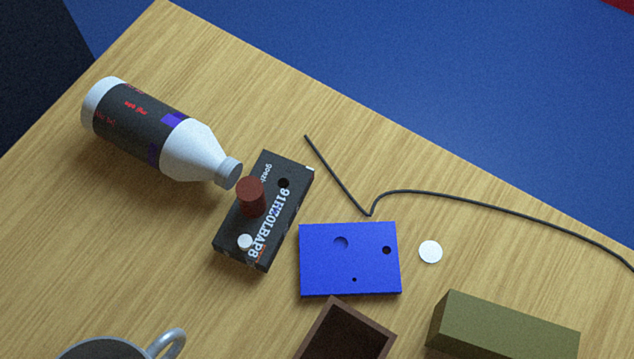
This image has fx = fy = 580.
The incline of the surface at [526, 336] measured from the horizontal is 0 deg.
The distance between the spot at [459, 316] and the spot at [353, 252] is 5 inches.
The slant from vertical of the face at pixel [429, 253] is 90 deg.
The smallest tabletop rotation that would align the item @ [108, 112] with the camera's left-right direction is 30 deg.
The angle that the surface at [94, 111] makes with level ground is 38 deg.
